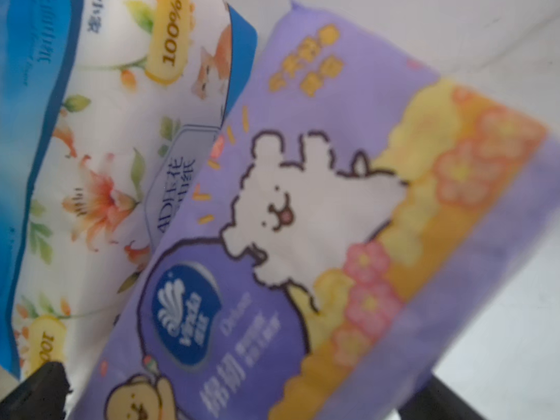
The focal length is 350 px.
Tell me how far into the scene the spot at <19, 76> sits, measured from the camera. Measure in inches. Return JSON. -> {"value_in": 3.5}
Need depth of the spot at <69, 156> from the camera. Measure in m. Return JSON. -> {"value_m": 0.089}
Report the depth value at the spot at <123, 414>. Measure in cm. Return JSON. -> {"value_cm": 8.3}
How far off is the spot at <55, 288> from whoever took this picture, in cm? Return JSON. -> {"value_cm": 9.7}
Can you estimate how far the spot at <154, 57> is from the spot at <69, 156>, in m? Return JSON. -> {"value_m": 0.035}
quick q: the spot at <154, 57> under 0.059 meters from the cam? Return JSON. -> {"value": false}
